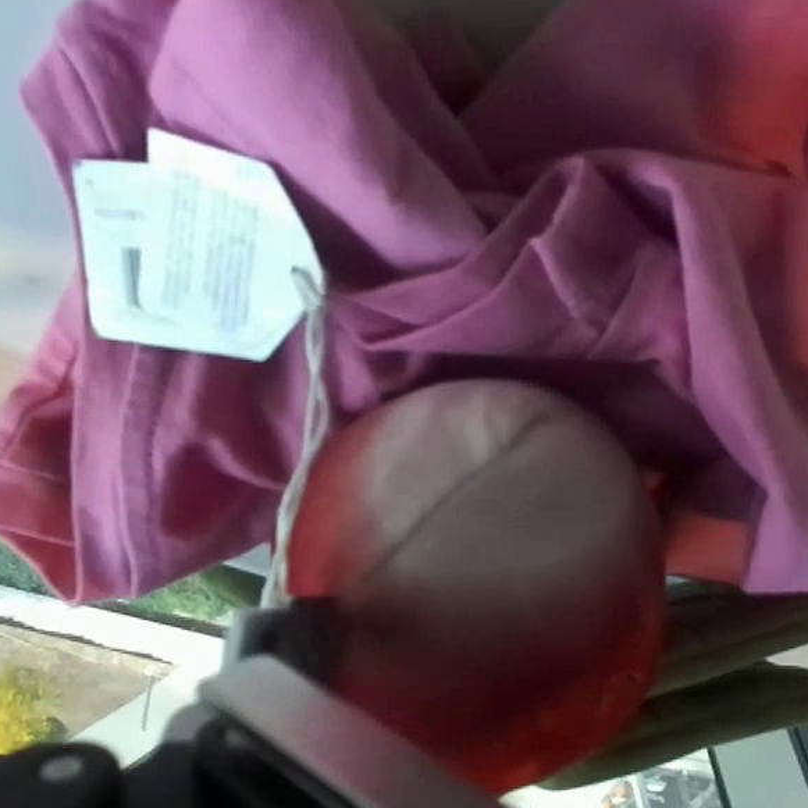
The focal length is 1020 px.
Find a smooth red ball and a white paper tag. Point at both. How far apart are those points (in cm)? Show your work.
Smooth red ball: at (490, 570), depth: about 16.8 cm
White paper tag: at (196, 249), depth: about 17.8 cm
Gap in the image plane: about 7.5 cm
Depth gap = 17.8 - 16.8 = 1.0 cm
Distance = sqrt(gap in the image plane^2 + depth gap^2) = sqrt(7.5^2 + 1.0^2) = 7.6 cm
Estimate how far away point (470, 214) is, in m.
0.168
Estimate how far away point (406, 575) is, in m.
0.166
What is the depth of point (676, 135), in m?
0.183
